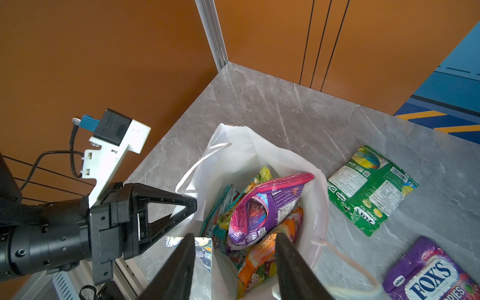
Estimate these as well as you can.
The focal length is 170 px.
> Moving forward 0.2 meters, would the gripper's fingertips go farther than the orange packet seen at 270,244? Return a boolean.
True
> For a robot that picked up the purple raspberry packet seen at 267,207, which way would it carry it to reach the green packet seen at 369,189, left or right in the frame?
Right
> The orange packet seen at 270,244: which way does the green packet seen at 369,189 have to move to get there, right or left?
Left
